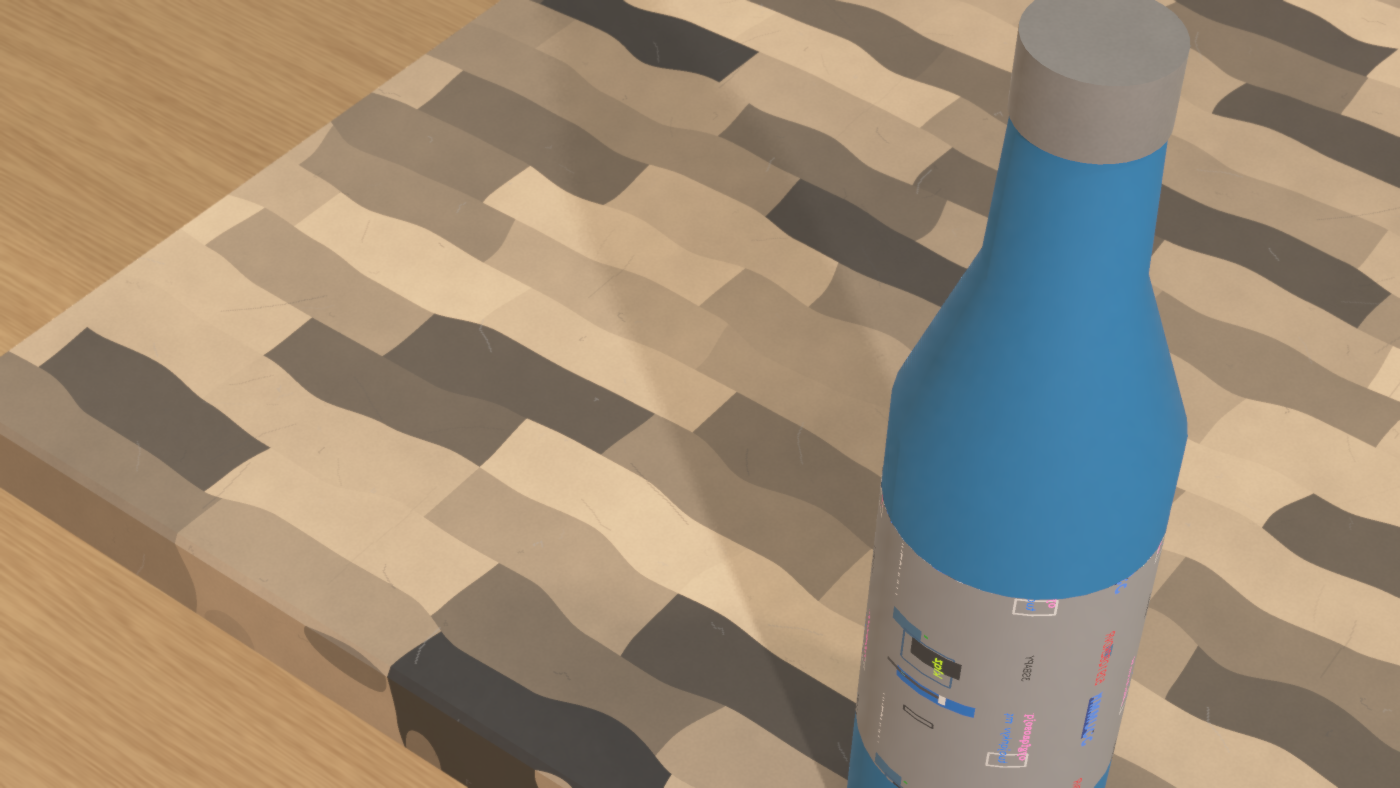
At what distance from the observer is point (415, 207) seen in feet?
2.432

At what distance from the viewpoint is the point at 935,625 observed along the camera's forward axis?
49.6cm

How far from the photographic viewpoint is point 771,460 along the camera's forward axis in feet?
2.188

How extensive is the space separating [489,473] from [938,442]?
8.62 inches

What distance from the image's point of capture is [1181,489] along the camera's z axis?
0.663 meters

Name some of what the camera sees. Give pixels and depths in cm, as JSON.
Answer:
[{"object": "bottle", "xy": [1034, 436], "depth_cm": 45.7}]

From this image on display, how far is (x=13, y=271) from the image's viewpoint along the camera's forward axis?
65.27 inches

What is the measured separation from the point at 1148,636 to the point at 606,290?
19.5 cm

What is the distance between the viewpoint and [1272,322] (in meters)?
0.713

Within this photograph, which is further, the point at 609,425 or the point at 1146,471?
the point at 609,425

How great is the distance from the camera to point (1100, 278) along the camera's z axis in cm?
44.0

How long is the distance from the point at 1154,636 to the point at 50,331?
32.5 cm

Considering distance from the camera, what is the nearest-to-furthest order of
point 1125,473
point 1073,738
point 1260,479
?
point 1125,473
point 1073,738
point 1260,479

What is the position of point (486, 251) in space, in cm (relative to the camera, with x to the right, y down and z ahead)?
(-6.5, -4.3, 72.7)

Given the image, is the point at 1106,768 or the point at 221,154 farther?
the point at 221,154

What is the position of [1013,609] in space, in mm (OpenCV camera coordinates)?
(63, 43, 483)

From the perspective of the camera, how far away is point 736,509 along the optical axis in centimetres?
65.3

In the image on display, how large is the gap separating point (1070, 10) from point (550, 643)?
0.837 ft
